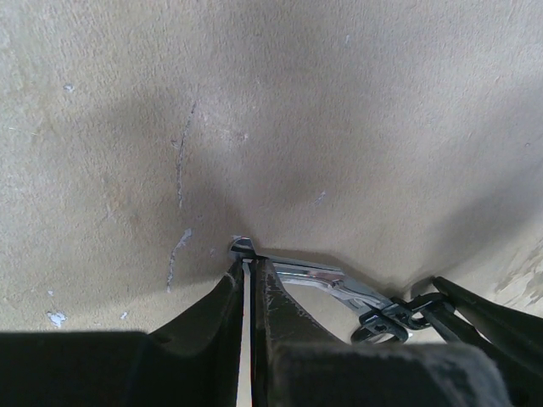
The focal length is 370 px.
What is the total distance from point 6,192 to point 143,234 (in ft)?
0.135

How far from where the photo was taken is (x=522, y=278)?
26.5 centimetres

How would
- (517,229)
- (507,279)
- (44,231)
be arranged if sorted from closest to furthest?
(44,231), (517,229), (507,279)

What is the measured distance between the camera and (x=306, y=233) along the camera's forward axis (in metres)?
0.156

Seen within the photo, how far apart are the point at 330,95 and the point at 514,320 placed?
0.132m

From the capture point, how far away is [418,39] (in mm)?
126

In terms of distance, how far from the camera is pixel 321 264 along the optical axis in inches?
6.70

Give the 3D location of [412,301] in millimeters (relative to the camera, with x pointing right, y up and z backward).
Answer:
(79, -55, -203)

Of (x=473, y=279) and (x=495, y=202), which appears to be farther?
(x=473, y=279)

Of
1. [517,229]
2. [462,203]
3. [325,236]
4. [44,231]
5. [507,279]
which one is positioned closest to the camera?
[44,231]

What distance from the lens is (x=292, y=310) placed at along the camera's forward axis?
9.3 cm

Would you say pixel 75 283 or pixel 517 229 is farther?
pixel 517 229

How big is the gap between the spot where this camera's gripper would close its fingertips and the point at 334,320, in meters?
0.076

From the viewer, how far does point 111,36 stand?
0.302 feet

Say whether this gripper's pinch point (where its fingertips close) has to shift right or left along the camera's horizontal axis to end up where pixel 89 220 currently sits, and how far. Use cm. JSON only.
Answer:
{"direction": "left", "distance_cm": 5.1}

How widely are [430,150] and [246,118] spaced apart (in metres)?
0.087

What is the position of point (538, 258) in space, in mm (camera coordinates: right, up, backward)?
(192, -39, -258)

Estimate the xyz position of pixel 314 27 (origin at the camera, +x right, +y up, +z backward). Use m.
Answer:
(0.013, 0.053, -0.110)

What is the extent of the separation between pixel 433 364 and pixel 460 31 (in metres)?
0.136

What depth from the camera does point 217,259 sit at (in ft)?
0.476

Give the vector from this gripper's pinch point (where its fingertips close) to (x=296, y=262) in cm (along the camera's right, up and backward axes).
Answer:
(1.8, 0.0, -1.4)

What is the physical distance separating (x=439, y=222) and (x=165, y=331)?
0.509 ft

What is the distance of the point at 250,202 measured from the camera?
13.6 cm

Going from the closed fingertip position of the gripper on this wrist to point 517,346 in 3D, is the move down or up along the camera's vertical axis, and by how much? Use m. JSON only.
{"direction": "down", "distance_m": 0.035}

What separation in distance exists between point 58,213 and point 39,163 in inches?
0.67

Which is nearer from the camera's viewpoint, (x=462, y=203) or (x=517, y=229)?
(x=462, y=203)

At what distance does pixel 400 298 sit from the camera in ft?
0.681
